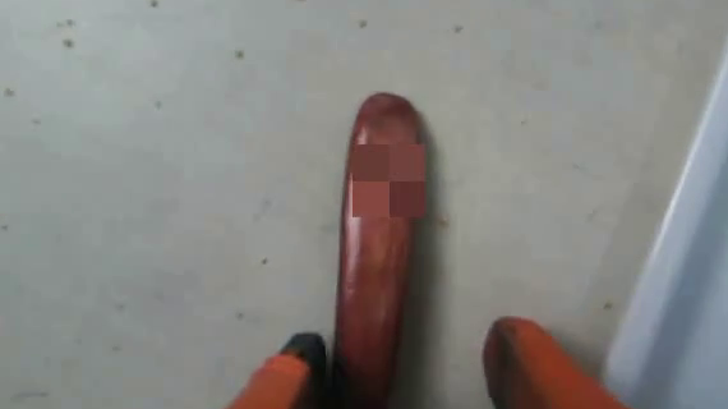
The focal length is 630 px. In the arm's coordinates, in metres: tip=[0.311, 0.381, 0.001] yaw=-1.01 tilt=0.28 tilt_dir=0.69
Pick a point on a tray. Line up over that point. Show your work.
Tray: at (722, 215)
Going straight down, the gripper lands at: (415, 373)
Error right in the picture ≈ 0.058 m
Error up in the picture ≈ 0.033 m
Picture right, in the arm's axes = (cos(yaw), sin(yaw)) = (cos(-1.01), sin(-1.01)) = (0.532, -0.847)
Picture up, in the arm's axes = (-sin(yaw), cos(yaw)) = (0.847, 0.532)
Move = error right * picture right + error up * picture up = 0.058 * (0.532, -0.847) + 0.033 * (0.847, 0.532) = (0.059, -0.032) m
New position = tip + move = (0.311, 0.381) + (0.059, -0.032) = (0.370, 0.349) m
Distance to move = sqrt(0.059^2 + (-0.032)^2) = 0.067 m
Lined up before the move (within 0.02 m)? 0.067 >= 0.02, so no
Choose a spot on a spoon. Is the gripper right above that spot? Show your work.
Spoon: at (379, 253)
Going straight down, the gripper lands at: (415, 373)
Error right in the picture ≈ -0.007 m
Error up in the picture ≈ 0.027 m
Picture right, in the arm's axes = (cos(yaw), sin(yaw)) = (cos(-1.01), sin(-1.01)) = (0.532, -0.847)
Picture up, in the arm's axes = (-sin(yaw), cos(yaw)) = (0.847, 0.532)
Move = error right * picture right + error up * picture up = -0.007 * (0.532, -0.847) + 0.027 * (0.847, 0.532) = (0.019, 0.020) m
New position = tip + move = (0.311, 0.381) + (0.019, 0.020) = (0.330, 0.401) m
Distance to move = sqrt(0.019^2 + 0.020^2) = 0.028 m
Lined up (within 0.02 m)? 0.028 >= 0.02, so no
